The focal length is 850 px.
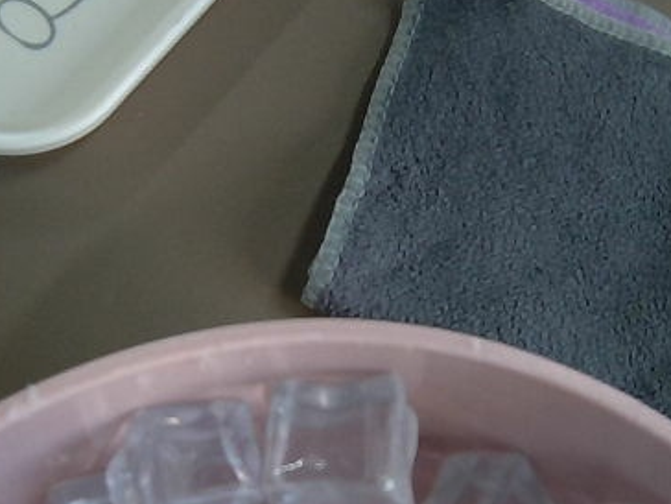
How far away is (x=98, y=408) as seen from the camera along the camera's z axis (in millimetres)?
135

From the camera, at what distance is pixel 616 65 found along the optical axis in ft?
0.840

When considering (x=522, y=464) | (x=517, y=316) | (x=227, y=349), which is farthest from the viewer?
(x=517, y=316)

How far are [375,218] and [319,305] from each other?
0.091 feet

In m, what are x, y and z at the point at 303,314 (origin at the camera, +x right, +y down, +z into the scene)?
(-0.009, 0.017, 0.231)

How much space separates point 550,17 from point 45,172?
151mm

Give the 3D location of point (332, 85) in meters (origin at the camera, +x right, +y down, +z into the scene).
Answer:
(-0.001, -0.048, 0.251)

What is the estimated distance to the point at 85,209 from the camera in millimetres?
229

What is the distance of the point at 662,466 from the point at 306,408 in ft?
0.195

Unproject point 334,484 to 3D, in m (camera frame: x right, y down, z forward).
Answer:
(0.000, 0.040, 0.144)

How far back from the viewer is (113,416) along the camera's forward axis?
14.0 centimetres

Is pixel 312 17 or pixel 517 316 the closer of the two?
pixel 517 316

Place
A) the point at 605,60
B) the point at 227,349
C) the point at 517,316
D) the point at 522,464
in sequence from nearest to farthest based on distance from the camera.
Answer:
1. the point at 227,349
2. the point at 522,464
3. the point at 517,316
4. the point at 605,60

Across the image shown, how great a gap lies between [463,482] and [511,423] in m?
0.020

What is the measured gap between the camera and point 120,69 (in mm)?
235

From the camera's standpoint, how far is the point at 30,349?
21.7 centimetres

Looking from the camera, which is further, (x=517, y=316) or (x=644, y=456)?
(x=517, y=316)

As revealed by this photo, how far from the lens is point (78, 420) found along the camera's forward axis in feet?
0.442

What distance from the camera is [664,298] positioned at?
235 millimetres

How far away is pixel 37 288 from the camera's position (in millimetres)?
222

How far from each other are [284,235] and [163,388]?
0.104 meters

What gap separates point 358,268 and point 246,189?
4.0cm

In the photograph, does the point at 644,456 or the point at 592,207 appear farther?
the point at 592,207
